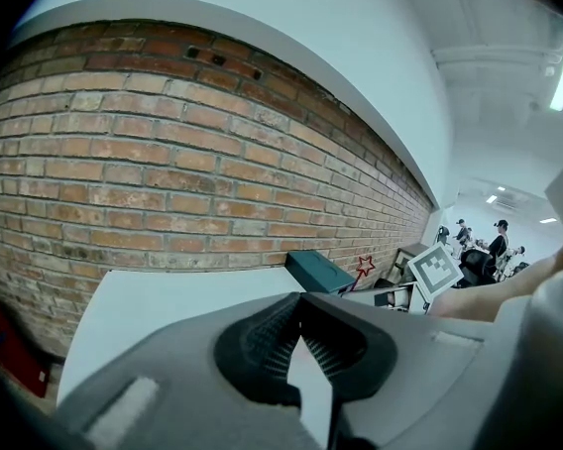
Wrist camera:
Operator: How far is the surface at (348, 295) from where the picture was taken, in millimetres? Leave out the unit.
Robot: 229
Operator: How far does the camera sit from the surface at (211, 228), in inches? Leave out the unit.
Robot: 17.0
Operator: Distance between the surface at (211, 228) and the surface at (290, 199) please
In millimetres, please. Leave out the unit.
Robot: 278
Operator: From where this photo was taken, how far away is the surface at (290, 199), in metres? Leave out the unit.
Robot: 0.524
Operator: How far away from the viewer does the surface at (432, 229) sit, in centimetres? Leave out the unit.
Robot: 185.0
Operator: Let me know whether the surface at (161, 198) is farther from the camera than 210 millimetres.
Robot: yes
